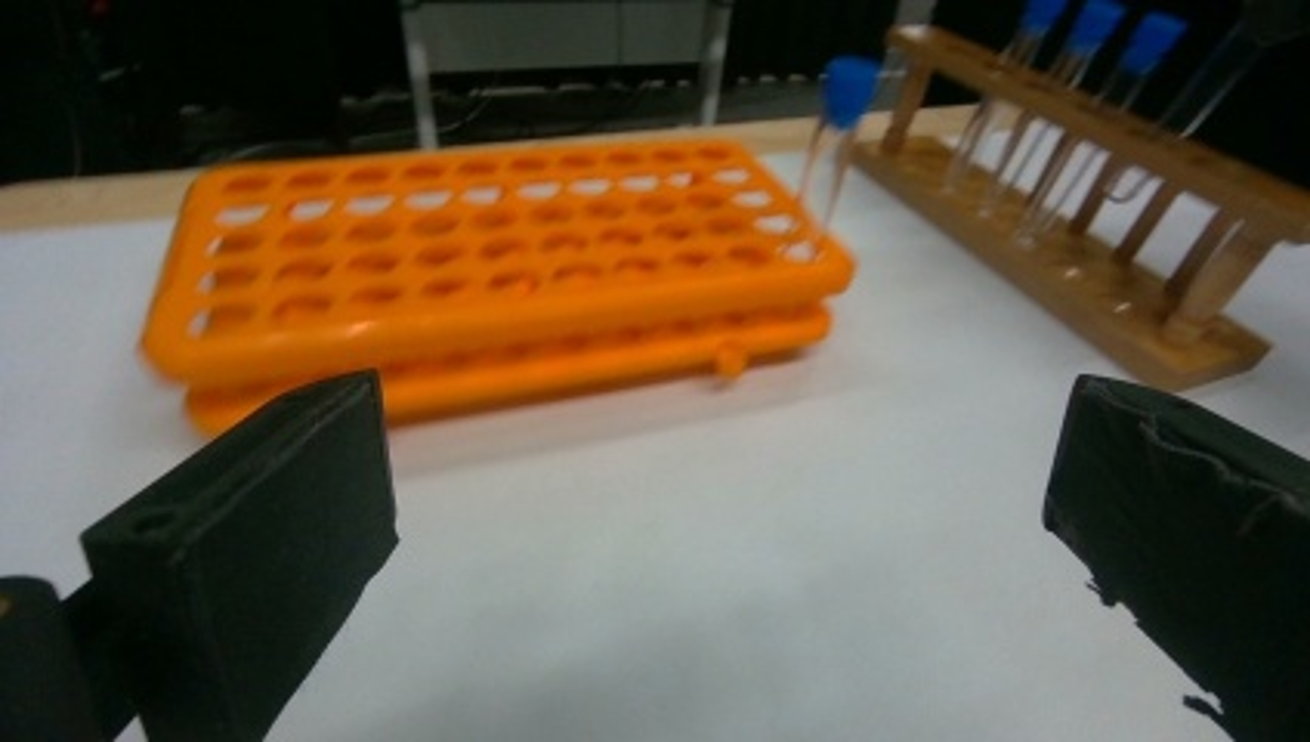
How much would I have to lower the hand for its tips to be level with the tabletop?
The drop is 10.3 cm.
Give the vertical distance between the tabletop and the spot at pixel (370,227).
Its height is 4.6 cm.
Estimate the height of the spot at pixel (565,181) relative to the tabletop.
Its height is 4.8 cm.
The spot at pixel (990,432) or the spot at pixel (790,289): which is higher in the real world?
The spot at pixel (790,289) is higher.
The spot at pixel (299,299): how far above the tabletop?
Its height is 4.7 cm.
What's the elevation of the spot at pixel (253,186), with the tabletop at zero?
Its height is 4.6 cm.
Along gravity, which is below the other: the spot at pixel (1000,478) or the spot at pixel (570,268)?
The spot at pixel (1000,478) is lower.
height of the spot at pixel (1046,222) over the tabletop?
Its height is 1.6 cm.
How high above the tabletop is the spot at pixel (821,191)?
It's 7.5 cm up.
